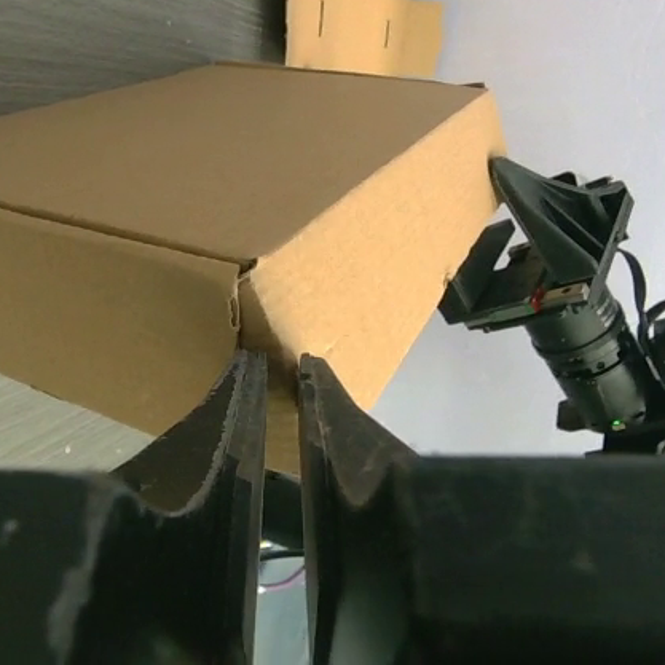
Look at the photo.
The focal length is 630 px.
fingertip-to-box seen at (91, 246) distance - 5.2 cm
